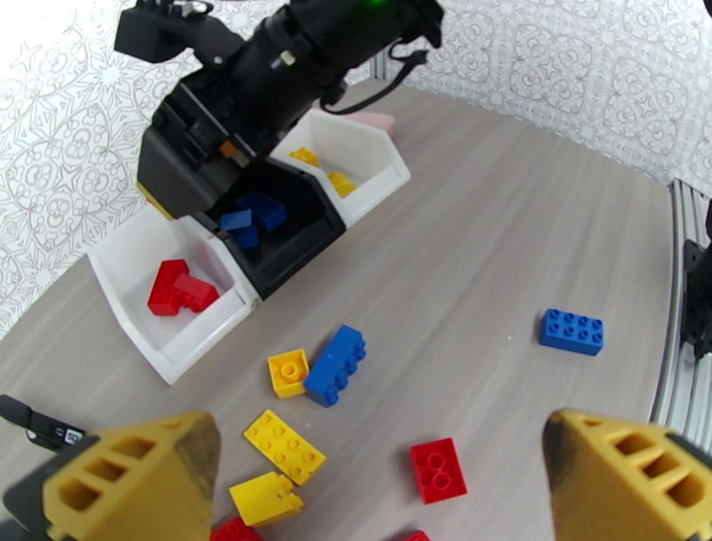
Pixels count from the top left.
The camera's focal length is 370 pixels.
To nest the red lego at column 436, row 464 onto the yellow brick at column 287, row 367, which horizontal direction must the red lego at column 436, row 464 move as the camera sees it: right or left?
left
Using only one horizontal arrow key, which one, left or right, walks a crosshair from the red lego at column 436, row 464 onto the yellow brick at column 287, row 367?
left
